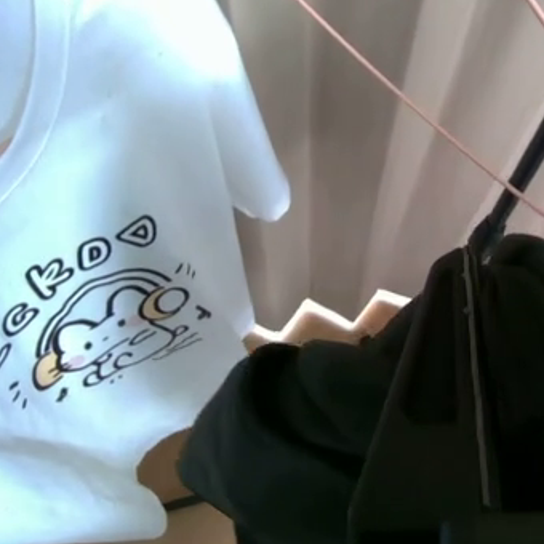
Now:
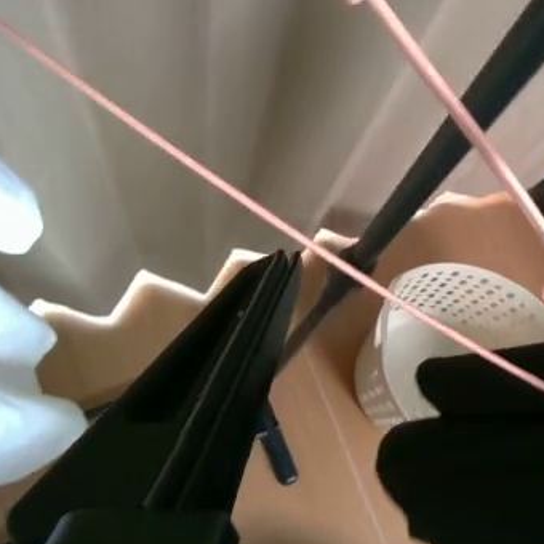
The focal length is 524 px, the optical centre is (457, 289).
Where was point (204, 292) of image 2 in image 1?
[352, 320]
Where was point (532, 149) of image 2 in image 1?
out of view
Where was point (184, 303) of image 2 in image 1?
[333, 330]
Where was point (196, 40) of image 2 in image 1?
[394, 96]
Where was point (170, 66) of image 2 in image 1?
[373, 115]
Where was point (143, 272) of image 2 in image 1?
[308, 300]
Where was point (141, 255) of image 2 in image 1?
[312, 283]
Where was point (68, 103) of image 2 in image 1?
[302, 141]
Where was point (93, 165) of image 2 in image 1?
[303, 193]
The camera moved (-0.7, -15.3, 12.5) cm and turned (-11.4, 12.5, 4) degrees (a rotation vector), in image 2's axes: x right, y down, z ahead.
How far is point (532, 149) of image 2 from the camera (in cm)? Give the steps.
Match in image 1: out of view, so can't triangulate
Depth ≈ 129.0 cm
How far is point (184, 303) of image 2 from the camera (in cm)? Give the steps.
Match in image 1: (333, 330)
Lens distortion: small
Without the rotation = (333, 330) rotated by (11.4, -12.5, -4) degrees = (202, 238)
Parallax in y = 238 - 303 = -65 px
Pixels from centre = 238 - 289 = -51 px
Depth = (focal length * move down - pixels from centre * move ahead) / parallax = (524 * (-15.3) - (-51) * 12.5) / (-65) = (-8017.2 - (-637.5)) / (-65) = -7379.7 / (-65) = 113.5 cm
